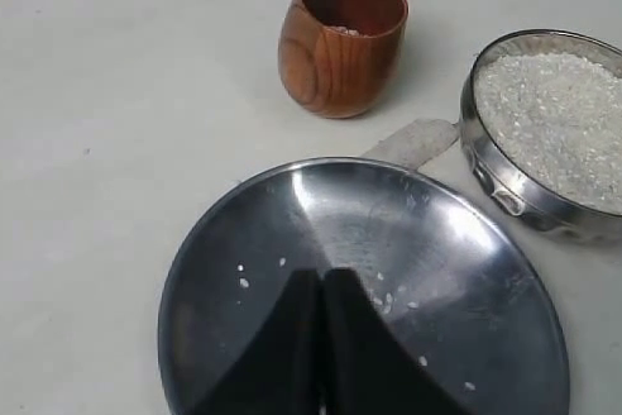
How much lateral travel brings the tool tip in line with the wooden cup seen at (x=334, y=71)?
0.010 m to the right.
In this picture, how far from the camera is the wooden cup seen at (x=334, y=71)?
0.356 m.
